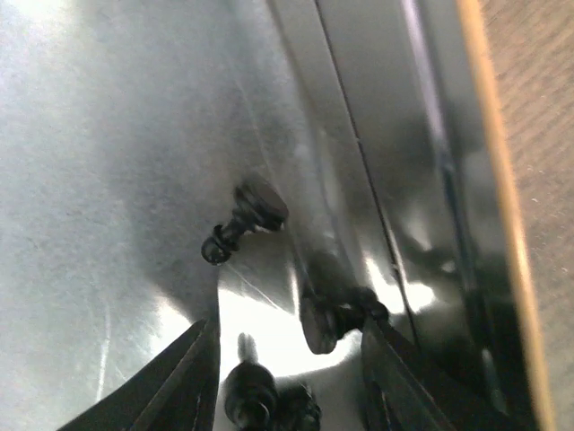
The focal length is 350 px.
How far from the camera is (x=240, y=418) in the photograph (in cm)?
10.1

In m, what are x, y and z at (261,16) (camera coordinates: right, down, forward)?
(-0.006, -0.049, 0.086)

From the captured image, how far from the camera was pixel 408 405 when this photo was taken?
0.213 ft

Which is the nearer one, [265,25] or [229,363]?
[265,25]

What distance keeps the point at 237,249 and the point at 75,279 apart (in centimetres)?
4.5

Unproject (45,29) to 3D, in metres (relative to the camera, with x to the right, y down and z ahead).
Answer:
(-0.056, -0.044, 0.081)

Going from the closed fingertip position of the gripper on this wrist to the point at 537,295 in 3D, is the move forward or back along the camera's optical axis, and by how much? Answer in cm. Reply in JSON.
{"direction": "forward", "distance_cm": 2.3}

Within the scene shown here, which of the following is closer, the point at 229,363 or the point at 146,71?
the point at 146,71

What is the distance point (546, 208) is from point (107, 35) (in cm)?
13.6

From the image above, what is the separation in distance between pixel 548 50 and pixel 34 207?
148mm

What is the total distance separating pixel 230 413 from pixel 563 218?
4.80 inches

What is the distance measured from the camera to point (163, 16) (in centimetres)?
8.4

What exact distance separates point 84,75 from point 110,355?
7.7 cm

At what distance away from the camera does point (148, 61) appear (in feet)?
0.280

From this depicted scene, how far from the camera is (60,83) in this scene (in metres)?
0.084

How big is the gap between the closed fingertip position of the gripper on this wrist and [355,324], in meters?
0.019

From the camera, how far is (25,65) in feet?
0.270

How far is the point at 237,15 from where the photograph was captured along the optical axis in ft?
0.281

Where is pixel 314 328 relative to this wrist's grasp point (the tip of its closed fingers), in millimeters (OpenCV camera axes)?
(7, -2, 4)

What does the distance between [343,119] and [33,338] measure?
10.5cm

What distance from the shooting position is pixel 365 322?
0.316 feet

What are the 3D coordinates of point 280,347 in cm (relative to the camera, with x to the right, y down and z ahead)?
(-0.2, 4.1, 10.9)

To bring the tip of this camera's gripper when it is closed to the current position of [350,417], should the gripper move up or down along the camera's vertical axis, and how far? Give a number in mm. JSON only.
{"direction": "down", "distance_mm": 34}

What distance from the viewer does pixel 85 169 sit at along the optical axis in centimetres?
8.9
